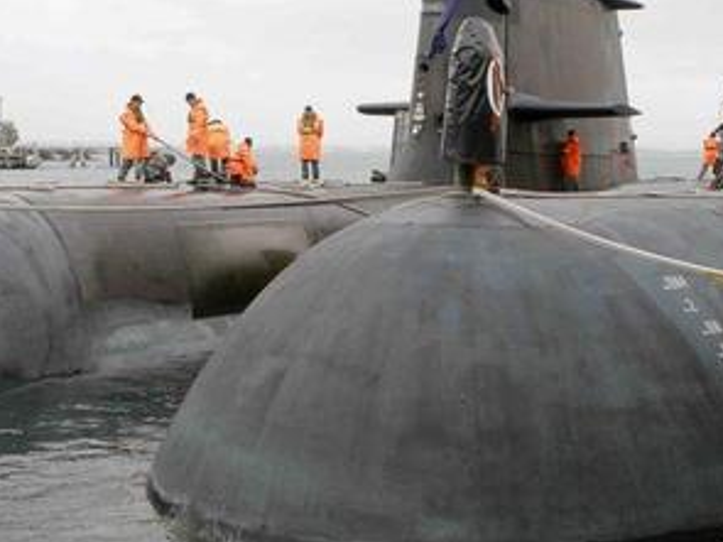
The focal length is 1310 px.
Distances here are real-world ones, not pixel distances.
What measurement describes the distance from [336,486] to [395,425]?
0.47m

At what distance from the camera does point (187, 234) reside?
50.2 feet

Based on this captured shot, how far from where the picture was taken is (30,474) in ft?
31.8

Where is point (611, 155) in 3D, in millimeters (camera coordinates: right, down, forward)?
(3621, -1680, 19263)

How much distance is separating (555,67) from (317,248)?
9.15 metres

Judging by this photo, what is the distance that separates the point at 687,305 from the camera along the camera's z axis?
867cm

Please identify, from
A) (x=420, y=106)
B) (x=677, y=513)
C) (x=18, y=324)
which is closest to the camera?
(x=677, y=513)

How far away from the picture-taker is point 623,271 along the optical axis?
850 centimetres

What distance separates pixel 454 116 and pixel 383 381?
208 cm

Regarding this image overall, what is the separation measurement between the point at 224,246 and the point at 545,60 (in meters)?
4.97

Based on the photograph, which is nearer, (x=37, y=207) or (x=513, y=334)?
(x=513, y=334)

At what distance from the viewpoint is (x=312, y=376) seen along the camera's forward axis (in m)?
7.71

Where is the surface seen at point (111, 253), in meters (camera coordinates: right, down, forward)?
(-2.70, -0.18, 14.06)

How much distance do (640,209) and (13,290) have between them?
19.0 feet

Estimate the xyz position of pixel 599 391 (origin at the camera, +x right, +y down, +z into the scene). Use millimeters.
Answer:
(1354, 683, 7645)

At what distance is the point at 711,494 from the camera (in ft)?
25.5

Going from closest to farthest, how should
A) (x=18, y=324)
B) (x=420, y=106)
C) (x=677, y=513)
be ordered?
(x=677, y=513)
(x=18, y=324)
(x=420, y=106)

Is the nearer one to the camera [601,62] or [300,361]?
[300,361]

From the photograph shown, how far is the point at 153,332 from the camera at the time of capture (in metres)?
14.0

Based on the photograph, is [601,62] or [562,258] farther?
[601,62]

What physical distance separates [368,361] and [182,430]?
1431 millimetres

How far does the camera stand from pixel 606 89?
18.5m

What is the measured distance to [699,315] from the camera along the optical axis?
8.70 meters
